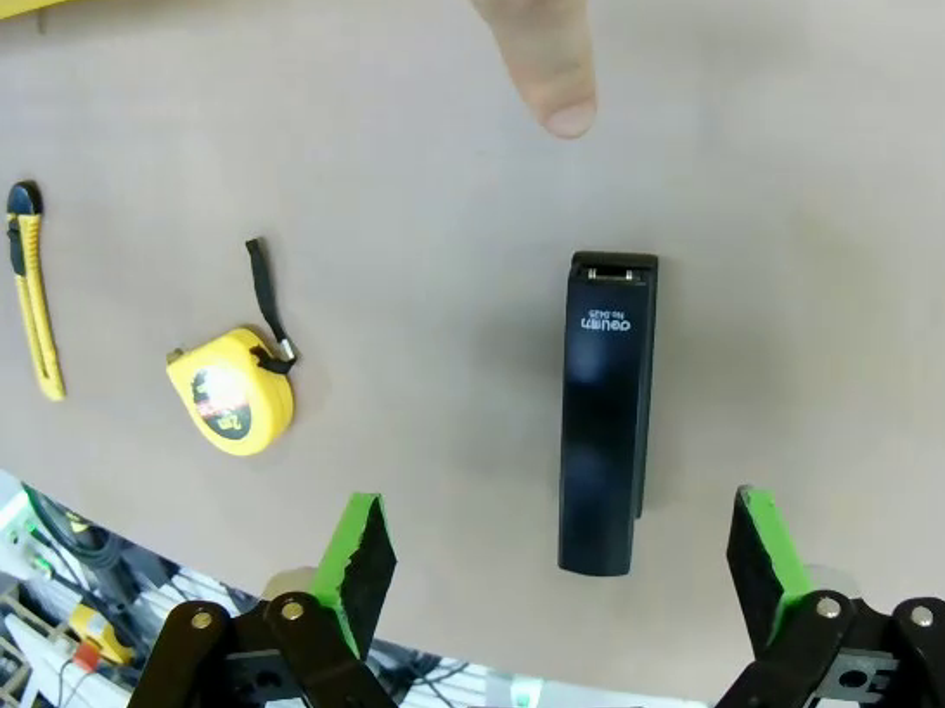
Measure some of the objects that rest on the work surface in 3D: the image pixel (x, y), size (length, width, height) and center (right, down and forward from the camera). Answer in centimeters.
yellow tape measure: [232, 386]; [9.0, 6.7, 2.4]; [-10.8, 0.6, 28.9] cm

